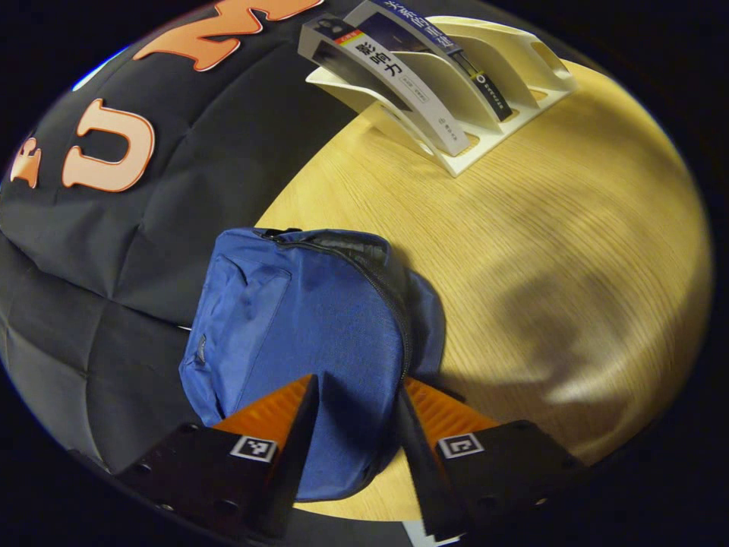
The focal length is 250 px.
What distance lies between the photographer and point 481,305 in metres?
0.191

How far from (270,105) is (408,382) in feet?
2.075

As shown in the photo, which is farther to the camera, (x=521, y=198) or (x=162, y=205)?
(x=162, y=205)

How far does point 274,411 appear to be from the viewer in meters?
0.093

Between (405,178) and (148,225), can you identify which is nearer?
(405,178)

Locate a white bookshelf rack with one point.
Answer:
(519, 117)

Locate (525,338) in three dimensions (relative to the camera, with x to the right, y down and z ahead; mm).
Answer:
(127, 56, 154)

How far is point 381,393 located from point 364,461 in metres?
0.059

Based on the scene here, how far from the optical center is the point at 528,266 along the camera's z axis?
0.561ft

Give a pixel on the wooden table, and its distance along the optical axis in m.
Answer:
[544, 265], 0.160 m

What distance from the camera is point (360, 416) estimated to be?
125 mm

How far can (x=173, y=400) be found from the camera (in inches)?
17.18

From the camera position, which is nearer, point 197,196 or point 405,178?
point 405,178

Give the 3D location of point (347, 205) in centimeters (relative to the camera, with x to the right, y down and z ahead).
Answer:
(-2.7, -12.7, 38.5)

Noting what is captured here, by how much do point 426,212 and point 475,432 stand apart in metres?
0.252

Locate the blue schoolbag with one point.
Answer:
(309,319)

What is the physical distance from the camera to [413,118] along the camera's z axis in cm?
20.7

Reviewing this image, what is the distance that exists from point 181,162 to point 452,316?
0.676 m

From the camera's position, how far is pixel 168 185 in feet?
1.467

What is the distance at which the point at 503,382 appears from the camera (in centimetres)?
15.1
